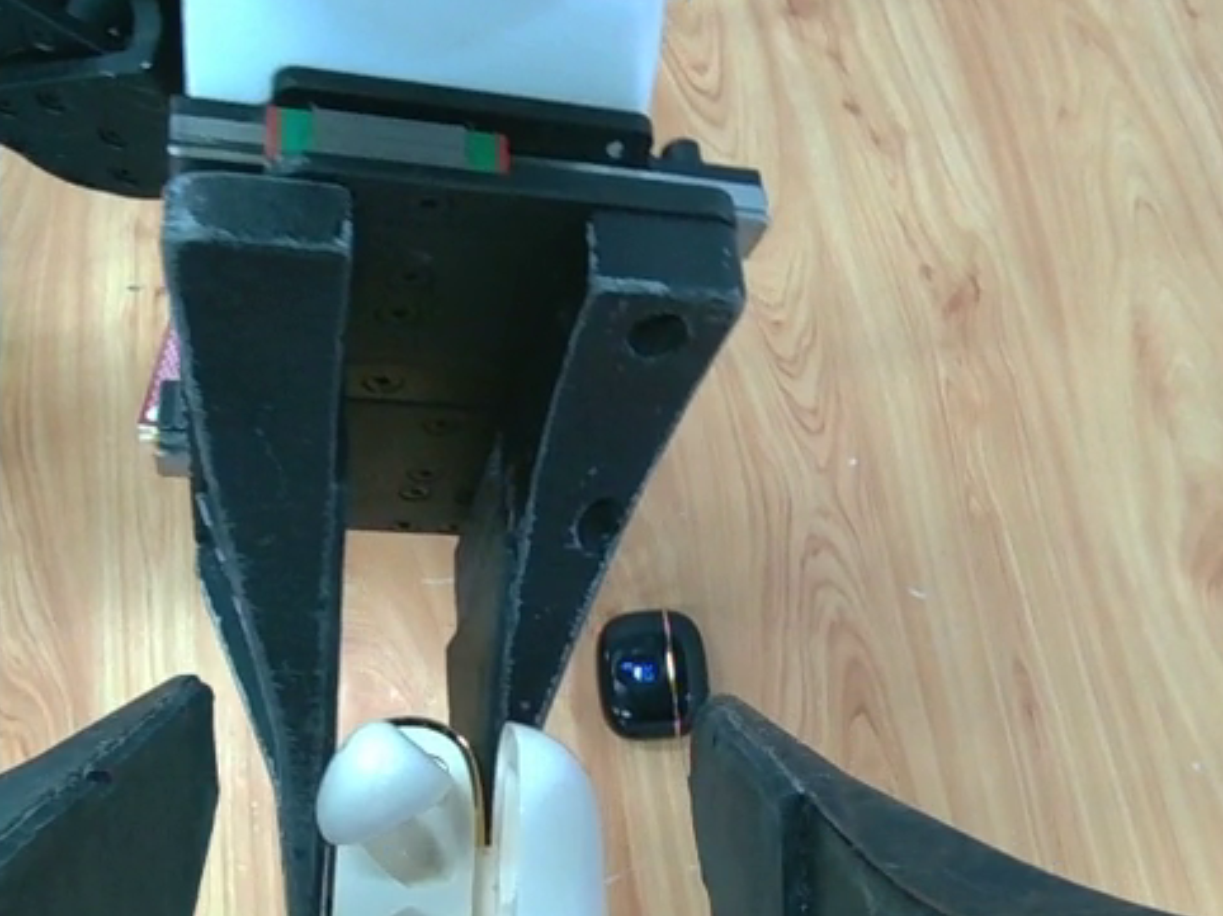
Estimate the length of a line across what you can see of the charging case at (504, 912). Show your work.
True span ≈ 4.1 cm
Edge pixels: (328, 912), (605, 912)
Span in pixels = 605 - 328 = 277 px
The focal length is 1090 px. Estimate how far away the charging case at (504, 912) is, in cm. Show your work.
Distance = focal length × true span / span in pixels = 1090 × 4.1 / 277 = 16.1 cm
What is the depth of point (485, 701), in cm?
17.2
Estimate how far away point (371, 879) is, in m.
0.161
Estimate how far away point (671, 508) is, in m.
0.482
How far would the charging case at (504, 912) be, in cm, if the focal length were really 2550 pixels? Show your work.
Distance = focal length × true span / span in pixels = 2550 × 4.1 / 277 = 37.7 cm
